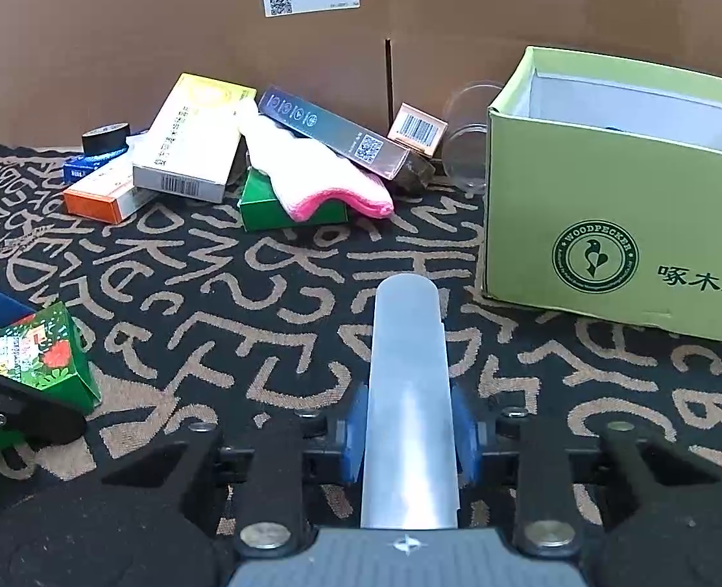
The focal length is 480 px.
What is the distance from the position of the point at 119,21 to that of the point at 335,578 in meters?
0.493

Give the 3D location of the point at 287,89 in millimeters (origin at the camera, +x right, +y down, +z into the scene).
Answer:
(-63, -166, 370)

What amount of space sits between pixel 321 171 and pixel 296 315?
0.301 feet

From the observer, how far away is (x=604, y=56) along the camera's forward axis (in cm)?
24.9

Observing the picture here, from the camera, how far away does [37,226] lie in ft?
1.028

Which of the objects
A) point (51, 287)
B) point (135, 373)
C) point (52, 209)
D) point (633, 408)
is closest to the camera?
point (633, 408)

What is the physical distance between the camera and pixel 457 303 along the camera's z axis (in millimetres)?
217

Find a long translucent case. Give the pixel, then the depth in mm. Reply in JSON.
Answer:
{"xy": [410, 358], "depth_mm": 141}

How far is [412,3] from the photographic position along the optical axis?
299 millimetres

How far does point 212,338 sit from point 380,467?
0.397ft

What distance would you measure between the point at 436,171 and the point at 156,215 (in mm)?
191

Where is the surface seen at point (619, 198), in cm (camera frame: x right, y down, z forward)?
(9.7, -3.6, 16.1)

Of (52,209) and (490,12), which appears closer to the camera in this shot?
(490,12)

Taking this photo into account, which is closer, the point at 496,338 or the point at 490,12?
the point at 496,338

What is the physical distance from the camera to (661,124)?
25.2cm

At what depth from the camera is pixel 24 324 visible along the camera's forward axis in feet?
0.610

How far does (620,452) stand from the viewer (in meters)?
0.076

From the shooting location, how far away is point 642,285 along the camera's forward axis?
0.178 meters
